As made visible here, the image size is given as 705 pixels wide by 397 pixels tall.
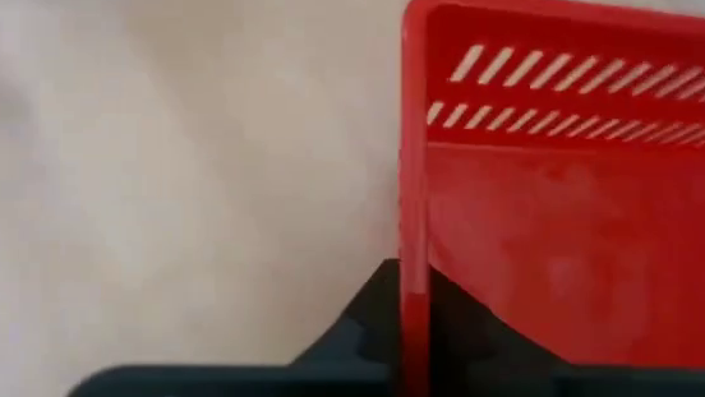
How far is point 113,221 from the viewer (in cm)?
14.2

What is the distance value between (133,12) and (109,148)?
0.175 feet

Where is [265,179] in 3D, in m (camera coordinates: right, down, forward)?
(-0.030, -0.007, 0.145)

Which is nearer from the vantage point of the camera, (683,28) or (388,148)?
(683,28)

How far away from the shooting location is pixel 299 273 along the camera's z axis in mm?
139

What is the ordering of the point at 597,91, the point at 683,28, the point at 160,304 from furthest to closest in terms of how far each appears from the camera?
the point at 160,304, the point at 597,91, the point at 683,28

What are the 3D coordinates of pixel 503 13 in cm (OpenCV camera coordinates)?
(3.2, -3.9, 8.6)

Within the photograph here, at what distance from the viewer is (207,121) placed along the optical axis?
14.9 cm

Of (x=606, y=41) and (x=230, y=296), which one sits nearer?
(x=606, y=41)

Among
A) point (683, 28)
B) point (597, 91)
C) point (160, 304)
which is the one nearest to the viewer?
point (683, 28)

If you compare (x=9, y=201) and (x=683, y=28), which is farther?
(x=9, y=201)

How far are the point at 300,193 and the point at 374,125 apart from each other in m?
0.036

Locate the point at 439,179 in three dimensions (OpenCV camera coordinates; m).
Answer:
(0.031, -0.007, 0.146)

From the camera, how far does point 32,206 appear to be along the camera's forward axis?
5.62 inches

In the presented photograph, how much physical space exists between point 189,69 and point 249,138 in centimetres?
3.5

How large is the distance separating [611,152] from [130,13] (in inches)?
7.45

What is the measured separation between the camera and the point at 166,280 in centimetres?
13.8

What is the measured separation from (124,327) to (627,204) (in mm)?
184

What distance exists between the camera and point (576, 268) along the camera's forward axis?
0.478 feet

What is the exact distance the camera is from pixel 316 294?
13.8 centimetres

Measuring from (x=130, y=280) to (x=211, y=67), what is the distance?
0.263 feet

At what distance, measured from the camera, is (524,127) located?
137 millimetres

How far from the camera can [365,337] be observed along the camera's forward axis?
63mm
